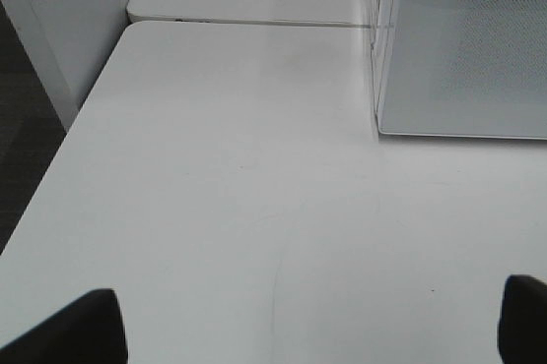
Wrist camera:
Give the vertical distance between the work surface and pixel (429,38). 12.9 cm
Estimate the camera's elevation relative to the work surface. 35.2 cm
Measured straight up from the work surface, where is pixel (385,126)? 2.7 cm
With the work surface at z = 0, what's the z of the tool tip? 24.0 cm
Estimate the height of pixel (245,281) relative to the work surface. 0.0 cm
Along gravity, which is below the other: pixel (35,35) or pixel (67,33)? Pixel (67,33)
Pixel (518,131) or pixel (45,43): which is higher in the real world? Pixel (45,43)
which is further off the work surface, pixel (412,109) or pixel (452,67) Pixel (452,67)
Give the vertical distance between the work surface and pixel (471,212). 0.0 cm
